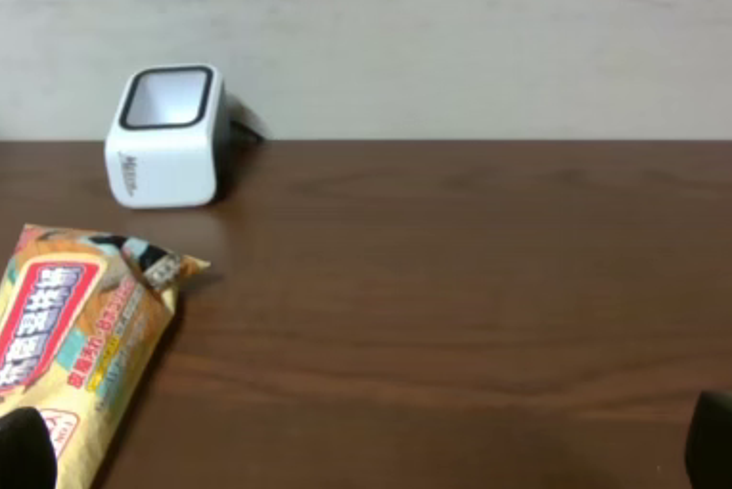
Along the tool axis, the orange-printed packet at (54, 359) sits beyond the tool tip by 176 mm.
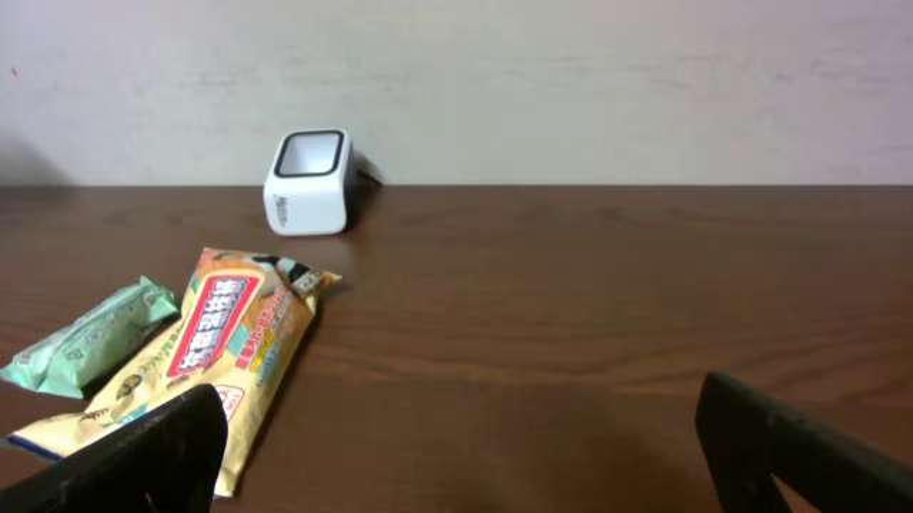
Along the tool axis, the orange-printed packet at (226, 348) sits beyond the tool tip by 176 mm.
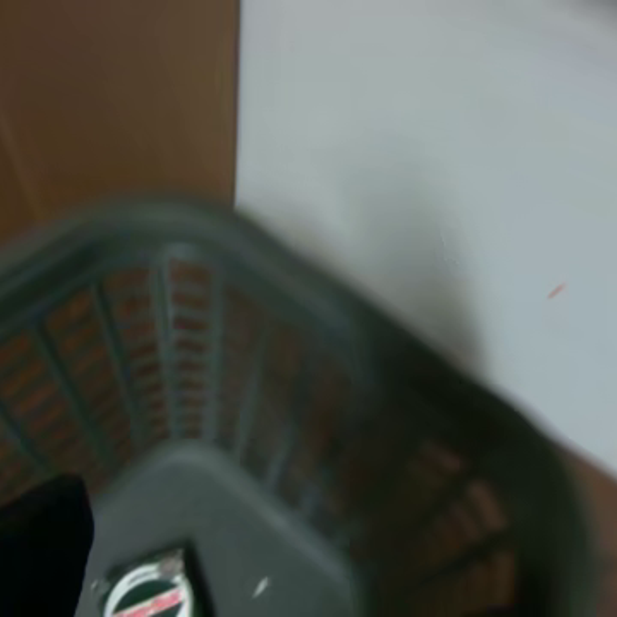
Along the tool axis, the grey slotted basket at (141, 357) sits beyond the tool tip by 230 mm.
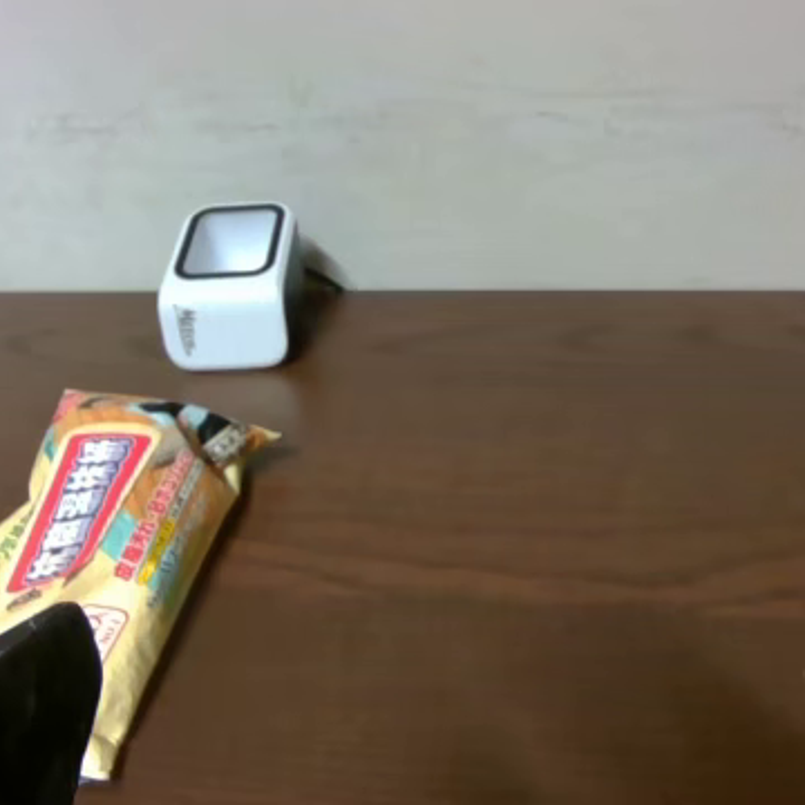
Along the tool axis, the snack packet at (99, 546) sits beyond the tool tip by 176 mm.
